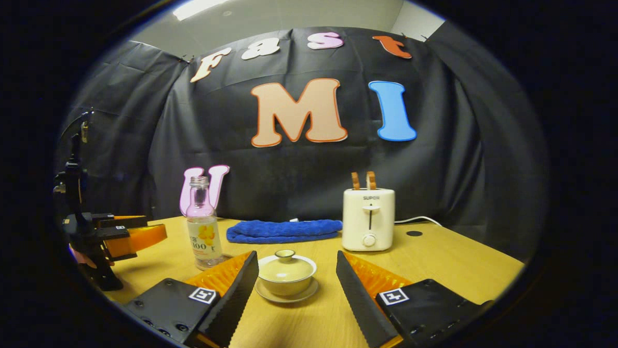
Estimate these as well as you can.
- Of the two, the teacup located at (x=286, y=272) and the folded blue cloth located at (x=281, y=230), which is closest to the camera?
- the teacup
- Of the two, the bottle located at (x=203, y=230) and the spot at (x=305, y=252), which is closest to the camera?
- the bottle located at (x=203, y=230)
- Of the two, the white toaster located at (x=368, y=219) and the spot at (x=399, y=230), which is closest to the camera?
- the white toaster located at (x=368, y=219)
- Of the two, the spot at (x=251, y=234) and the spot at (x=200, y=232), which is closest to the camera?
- the spot at (x=200, y=232)
